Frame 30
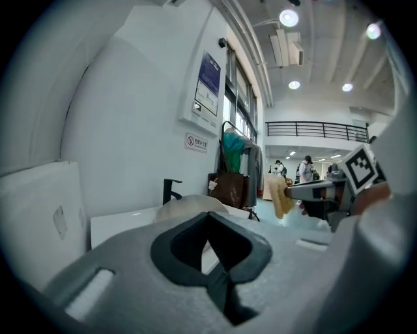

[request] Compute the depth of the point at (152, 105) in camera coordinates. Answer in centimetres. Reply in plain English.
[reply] 44.2cm or so.
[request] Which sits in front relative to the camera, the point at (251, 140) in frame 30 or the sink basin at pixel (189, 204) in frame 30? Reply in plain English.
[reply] It looks like the sink basin at pixel (189, 204) in frame 30 is nearer.
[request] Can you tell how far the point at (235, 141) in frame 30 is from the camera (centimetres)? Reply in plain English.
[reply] The depth is 100.9cm.
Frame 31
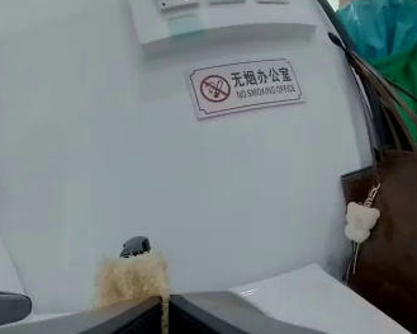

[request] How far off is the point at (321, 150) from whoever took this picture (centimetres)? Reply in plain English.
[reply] Close to 43.2cm.
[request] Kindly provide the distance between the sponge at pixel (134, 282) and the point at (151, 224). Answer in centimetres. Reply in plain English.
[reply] Somewhere around 27.6cm.
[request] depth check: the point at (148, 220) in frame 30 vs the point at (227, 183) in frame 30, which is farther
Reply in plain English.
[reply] The more distant is the point at (227, 183) in frame 30.
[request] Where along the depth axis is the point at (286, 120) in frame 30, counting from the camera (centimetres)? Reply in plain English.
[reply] 426.6cm from the camera.
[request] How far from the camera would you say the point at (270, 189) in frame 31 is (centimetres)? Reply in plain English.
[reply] It's 40.7cm away.
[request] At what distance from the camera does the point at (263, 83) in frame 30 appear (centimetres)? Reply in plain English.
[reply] It's 326.9cm away.
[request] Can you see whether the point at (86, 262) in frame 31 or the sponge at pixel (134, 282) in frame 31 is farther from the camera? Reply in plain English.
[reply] The point at (86, 262) in frame 31 is farther.
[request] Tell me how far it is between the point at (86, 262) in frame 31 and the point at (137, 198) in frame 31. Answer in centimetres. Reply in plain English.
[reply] My estimate is 19.2cm.
